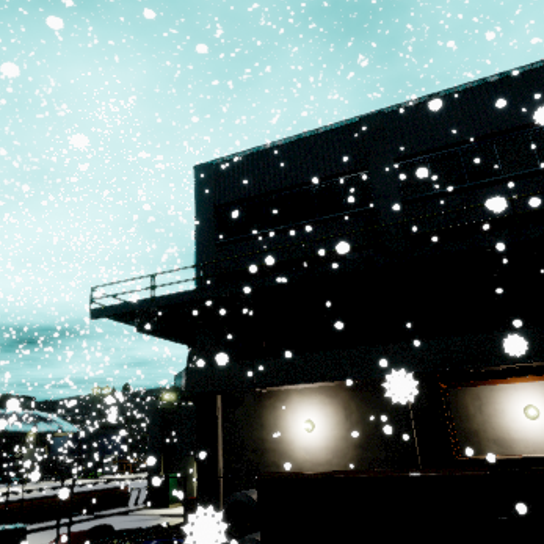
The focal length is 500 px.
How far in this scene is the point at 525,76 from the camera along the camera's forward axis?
61.0 feet

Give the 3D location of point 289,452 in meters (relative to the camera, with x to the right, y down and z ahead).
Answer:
(0.51, 6.17, 18.50)

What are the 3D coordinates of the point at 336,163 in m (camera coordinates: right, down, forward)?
(2.60, -4.60, 20.70)

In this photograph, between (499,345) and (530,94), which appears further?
(530,94)

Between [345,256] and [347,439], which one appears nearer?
[347,439]

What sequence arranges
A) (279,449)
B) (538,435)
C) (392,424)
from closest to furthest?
1. (538,435)
2. (392,424)
3. (279,449)

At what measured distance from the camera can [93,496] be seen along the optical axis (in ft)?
82.1

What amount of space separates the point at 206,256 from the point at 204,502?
369 inches

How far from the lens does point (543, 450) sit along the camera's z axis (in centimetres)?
1573

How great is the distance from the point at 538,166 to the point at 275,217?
9827 mm

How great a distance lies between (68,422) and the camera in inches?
2837

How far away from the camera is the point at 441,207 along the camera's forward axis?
18.6 meters

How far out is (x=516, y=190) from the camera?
58.2 ft

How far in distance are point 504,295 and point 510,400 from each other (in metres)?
3.23

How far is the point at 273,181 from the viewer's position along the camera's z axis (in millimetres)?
21678

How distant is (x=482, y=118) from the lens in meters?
18.8

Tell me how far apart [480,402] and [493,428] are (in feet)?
2.60

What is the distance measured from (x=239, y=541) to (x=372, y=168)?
44.8 ft

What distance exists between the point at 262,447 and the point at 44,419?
6029 centimetres

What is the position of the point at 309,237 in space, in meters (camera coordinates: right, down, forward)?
(1.44, -1.51, 20.32)

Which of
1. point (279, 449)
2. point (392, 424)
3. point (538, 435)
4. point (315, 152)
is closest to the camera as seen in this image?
point (538, 435)

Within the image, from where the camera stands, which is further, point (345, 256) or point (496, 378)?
point (345, 256)

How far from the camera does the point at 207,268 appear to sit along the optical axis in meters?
21.6
